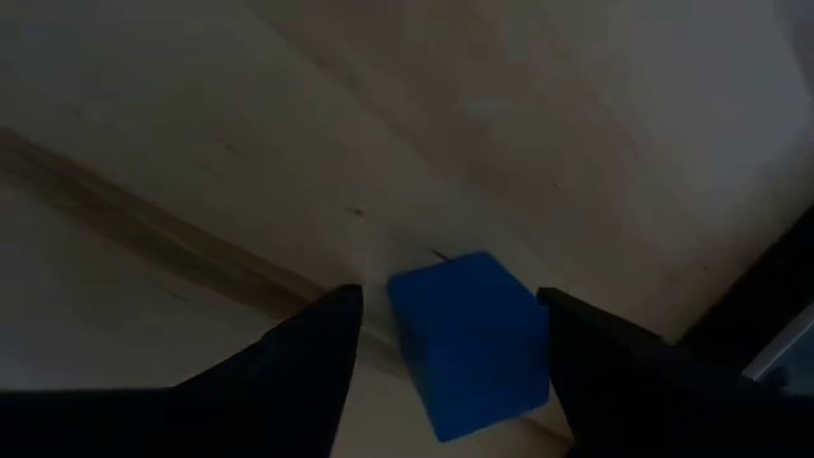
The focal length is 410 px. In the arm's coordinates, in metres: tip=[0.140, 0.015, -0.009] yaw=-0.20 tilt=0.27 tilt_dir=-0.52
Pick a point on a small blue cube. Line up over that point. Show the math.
Small blue cube: pixel (469, 342)
Where the gripper would land: (450, 300)
Offset right in the picture ≈ -0.004 m
Offset up in the picture ≈ 0.004 m
Picture right, in the arm's axes = (cos(yaw), sin(yaw)) = (cos(-0.20), sin(-0.20)) = (0.980, -0.199)
Picture up, in the arm's axes = (-sin(yaw), cos(yaw)) = (0.199, 0.980)
Move = offset right · picture right + offset up · picture up = -0.004 · (0.980, -0.199) + 0.004 · (0.199, 0.980) = (-0.003, 0.005) m
Target = tip + move = (0.140, 0.015) + (-0.003, 0.005) = (0.137, 0.020) m
Length of the move = √((-0.003)² + 0.005²) = 0.006 m
Already lined up (within 0.02 m)? 0.006 < 0.02, so yes
